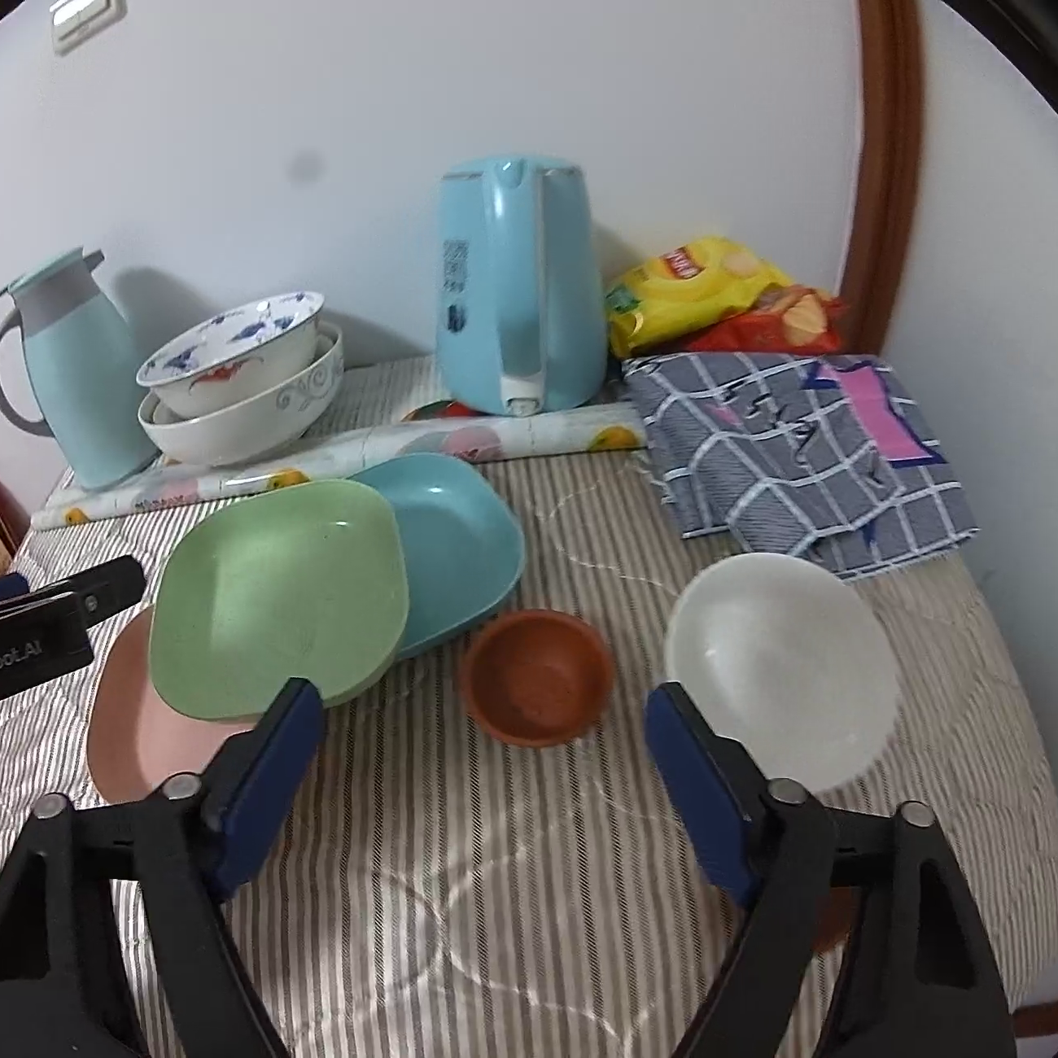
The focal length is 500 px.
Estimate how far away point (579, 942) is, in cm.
17.1
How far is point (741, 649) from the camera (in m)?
0.23
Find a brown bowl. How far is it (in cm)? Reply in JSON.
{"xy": [537, 678], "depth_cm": 25.0}
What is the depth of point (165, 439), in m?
0.33
